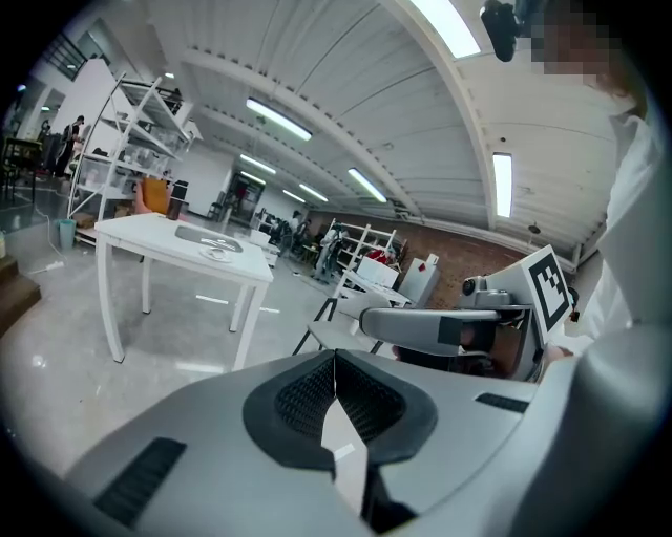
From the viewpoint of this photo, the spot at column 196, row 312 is 119 cm away.
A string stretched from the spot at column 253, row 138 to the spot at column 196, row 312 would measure 468 cm.
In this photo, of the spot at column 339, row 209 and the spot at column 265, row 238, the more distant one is the spot at column 339, row 209.
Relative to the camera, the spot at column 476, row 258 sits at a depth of 282 cm.
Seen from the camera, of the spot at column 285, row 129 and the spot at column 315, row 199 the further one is the spot at column 315, row 199.
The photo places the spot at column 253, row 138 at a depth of 339 cm.
